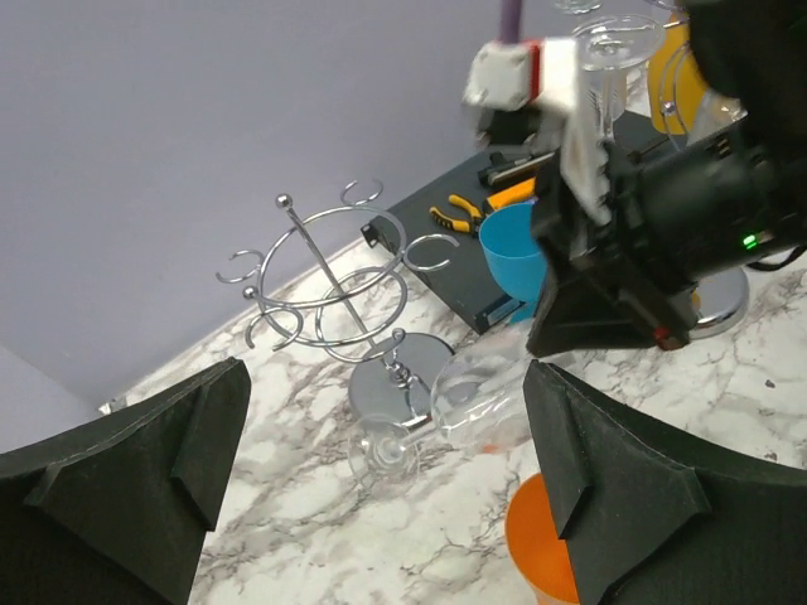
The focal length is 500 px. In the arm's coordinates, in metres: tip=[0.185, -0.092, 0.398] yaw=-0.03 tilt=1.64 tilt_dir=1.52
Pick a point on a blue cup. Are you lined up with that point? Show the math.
Blue cup: at (517, 264)
Where the gripper would land if lowered vertically: below the picture
Error right in the picture ≈ 0.052 m
Error up in the picture ≈ 0.280 m
Picture right, in the arm's axes = (cos(yaw), sin(yaw)) = (cos(-0.03), sin(-0.03)) = (1.000, -0.030)
Picture up, in the arm's axes = (-sin(yaw), cos(yaw)) = (0.030, 1.000)
Move = error right · picture right + error up · picture up = 0.052 · (1.000, -0.030) + 0.280 · (0.030, 1.000) = (0.060, 0.278) m
New position = tip + move = (0.185, -0.092) + (0.060, 0.278) = (0.245, 0.186) m
Distance to move = √(0.060² + 0.278²) = 0.284 m
Lined up (within 0.02 m)? 0.284 ≥ 0.02, so no
